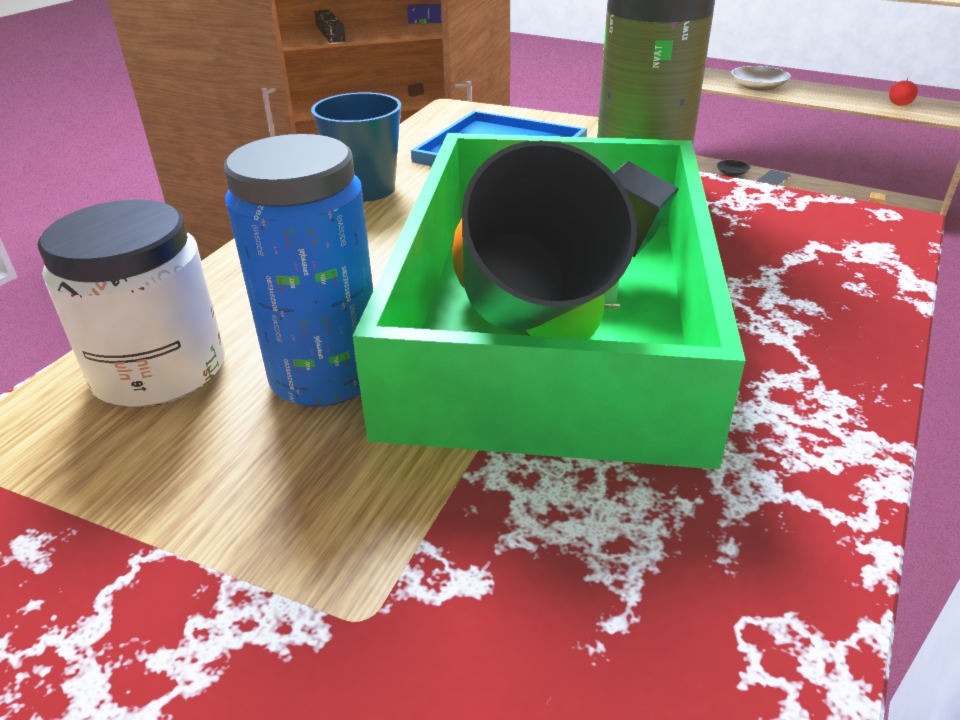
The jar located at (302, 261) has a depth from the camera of 15.9 in.
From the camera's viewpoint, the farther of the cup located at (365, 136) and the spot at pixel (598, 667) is the cup located at (365, 136).
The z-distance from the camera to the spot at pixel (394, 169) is 27.9 in.
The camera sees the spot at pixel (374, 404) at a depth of 16.8 in.
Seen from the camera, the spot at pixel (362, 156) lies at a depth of 26.6 in.
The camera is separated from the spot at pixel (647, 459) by 16.7 in.
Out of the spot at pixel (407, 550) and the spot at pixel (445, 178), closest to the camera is the spot at pixel (407, 550).
